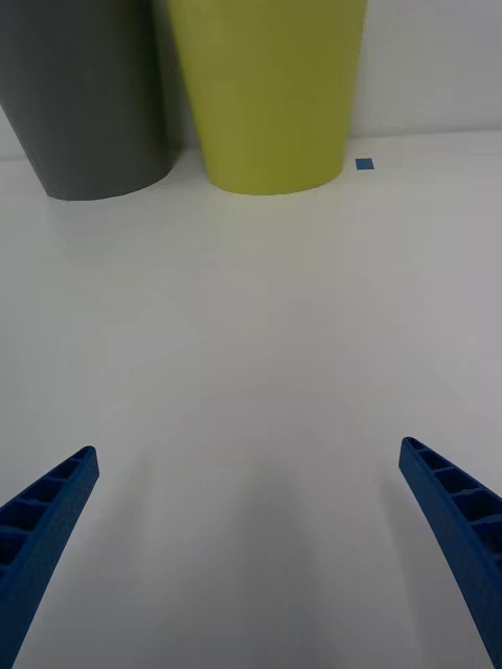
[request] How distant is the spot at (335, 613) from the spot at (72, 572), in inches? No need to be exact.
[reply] 4 in.
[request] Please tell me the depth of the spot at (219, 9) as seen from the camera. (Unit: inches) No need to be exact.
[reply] 12 in.
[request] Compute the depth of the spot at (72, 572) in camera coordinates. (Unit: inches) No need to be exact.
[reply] 6 in.
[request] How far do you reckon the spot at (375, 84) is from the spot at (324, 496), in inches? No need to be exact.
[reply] 20 in.
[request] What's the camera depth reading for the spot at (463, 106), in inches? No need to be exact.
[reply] 20 in.
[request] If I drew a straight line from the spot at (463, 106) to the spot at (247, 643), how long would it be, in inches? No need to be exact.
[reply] 24 in.
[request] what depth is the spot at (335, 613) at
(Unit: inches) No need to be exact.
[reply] 6 in.
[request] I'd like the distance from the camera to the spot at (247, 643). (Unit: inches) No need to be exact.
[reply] 5 in.
